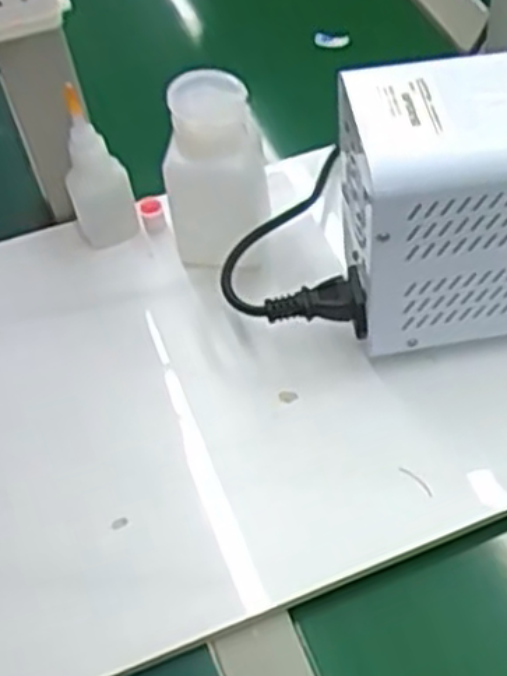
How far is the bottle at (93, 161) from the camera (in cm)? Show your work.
Endpoints: (67, 83), (117, 244)
Physical span ≈ 10.2 cm
Span in the image = sqrt((117 - 67)^2 + (244 - 83)^2) = 169 px
Focal length ≈ 930 px
Depth = focal length * physical span / span in the image = 930 * 10.2 / 169 = 56.1 cm
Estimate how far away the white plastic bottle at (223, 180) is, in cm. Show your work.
Endpoints: (190, 70), (220, 264)
Physical span ≈ 11.6 cm
Span in the image = sqrt((220 - 190)^2 + (264 - 70)^2) = 196 px
Depth = focal length * physical span / span in the image = 930 * 11.6 / 196 = 55.0 cm
